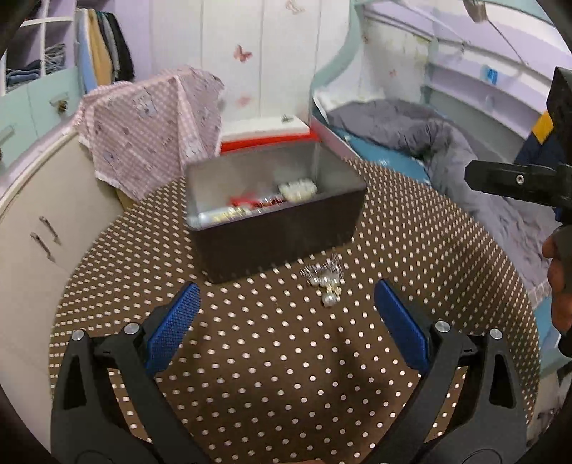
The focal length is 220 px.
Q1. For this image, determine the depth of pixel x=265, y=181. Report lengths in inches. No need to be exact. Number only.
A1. 9

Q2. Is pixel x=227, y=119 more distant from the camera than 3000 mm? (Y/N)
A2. N.

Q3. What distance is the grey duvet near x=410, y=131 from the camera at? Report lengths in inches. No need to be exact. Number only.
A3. 37

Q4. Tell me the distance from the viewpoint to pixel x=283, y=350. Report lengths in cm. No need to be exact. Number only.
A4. 14

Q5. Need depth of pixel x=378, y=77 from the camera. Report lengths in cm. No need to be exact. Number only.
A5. 140

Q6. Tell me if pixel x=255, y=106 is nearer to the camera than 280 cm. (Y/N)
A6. Y.

